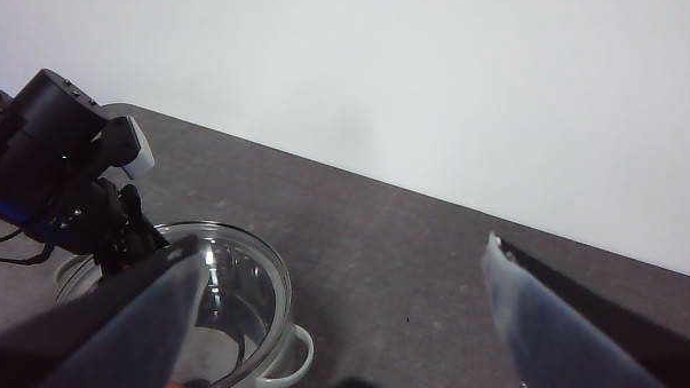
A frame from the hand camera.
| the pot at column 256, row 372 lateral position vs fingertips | left 3 inches |
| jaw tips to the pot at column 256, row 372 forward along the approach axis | 10 inches |
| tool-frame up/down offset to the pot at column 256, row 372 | down 12 inches |
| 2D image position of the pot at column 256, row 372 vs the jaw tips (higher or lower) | lower |
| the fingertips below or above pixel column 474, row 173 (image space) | below |
